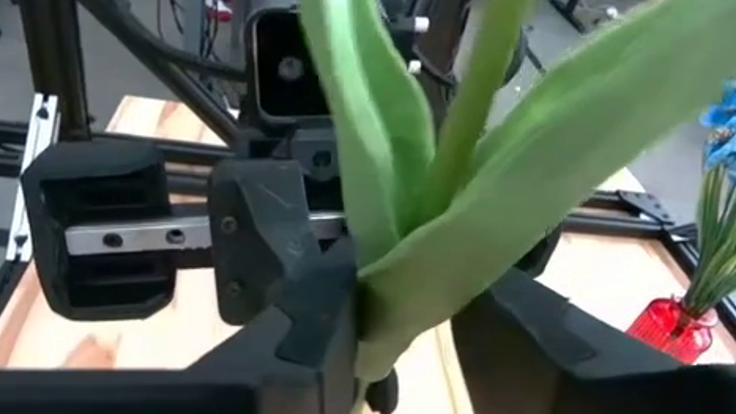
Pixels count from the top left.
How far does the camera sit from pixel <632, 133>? 6.5cm
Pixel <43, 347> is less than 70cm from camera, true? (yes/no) Yes
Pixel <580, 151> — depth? 6.8cm
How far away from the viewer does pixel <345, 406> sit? 7.7cm
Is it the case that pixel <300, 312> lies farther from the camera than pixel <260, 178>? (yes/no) No
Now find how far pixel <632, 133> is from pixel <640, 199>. 73.7cm
